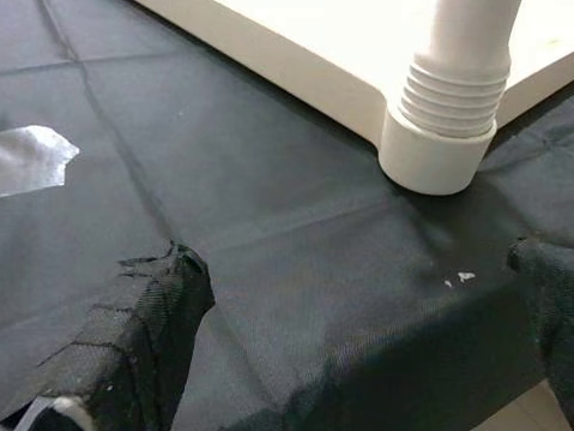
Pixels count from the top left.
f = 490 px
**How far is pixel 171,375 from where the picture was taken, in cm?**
About 8.3 cm

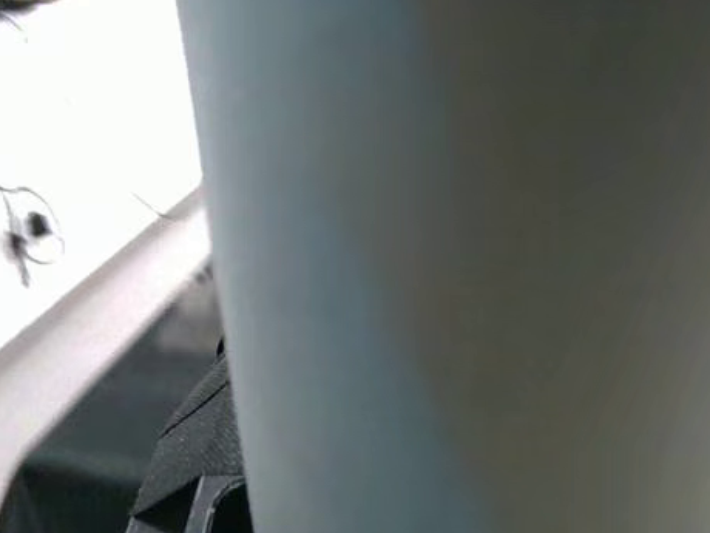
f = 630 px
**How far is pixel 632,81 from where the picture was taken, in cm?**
About 3.7 cm

